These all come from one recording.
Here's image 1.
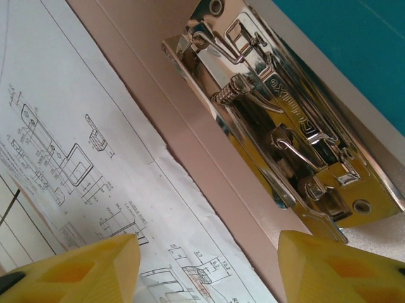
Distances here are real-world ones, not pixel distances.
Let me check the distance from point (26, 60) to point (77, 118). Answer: Somewhere around 5.6 centimeters.
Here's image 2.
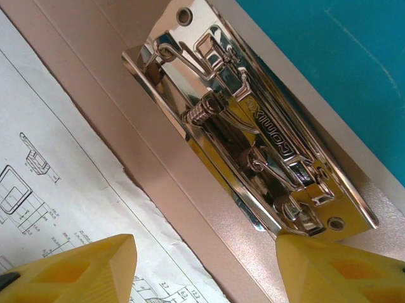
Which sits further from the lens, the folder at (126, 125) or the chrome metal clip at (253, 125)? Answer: The folder is farther.
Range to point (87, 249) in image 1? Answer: Somewhere near 7.7 centimeters.
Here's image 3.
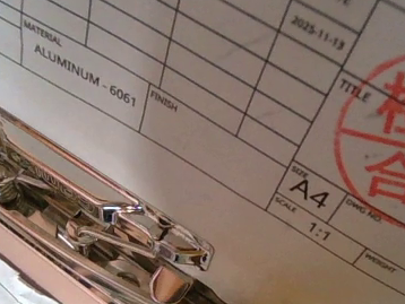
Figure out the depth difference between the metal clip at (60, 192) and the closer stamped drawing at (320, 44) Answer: 4.9 centimeters, approximately.
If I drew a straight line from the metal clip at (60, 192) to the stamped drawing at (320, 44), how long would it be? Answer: They're about 7.2 centimeters apart.
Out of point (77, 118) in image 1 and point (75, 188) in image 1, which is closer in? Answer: Point (77, 118) in image 1 is closer.
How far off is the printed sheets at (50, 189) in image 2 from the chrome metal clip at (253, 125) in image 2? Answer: About 12.0 centimeters.
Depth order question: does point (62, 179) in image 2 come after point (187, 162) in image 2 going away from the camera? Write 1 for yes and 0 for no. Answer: 1
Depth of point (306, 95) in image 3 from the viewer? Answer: I'd say 5.9 centimeters.
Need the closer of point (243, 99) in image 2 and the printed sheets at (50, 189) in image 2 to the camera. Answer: Point (243, 99) in image 2 is closest.
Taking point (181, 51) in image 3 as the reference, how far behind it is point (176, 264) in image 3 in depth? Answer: Close to 2.8 centimeters.
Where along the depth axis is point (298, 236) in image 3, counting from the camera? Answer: Point (298, 236) in image 3 sits about 7.1 centimeters away.
